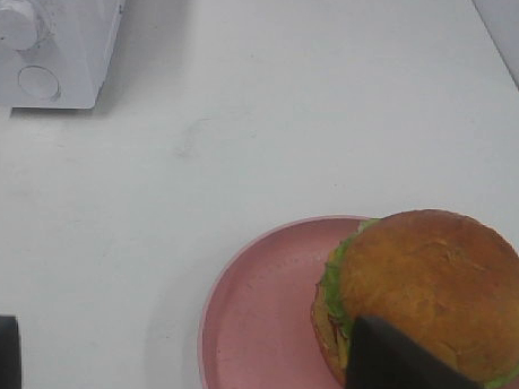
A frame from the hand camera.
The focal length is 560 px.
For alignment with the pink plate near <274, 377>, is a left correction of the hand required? no
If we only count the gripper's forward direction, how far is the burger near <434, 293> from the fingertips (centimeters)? 15.5 centimeters more.
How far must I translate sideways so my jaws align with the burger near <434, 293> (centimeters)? 13.3 centimeters to the right, more or less.
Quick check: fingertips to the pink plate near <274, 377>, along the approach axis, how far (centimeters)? Approx. 20.2 centimeters.
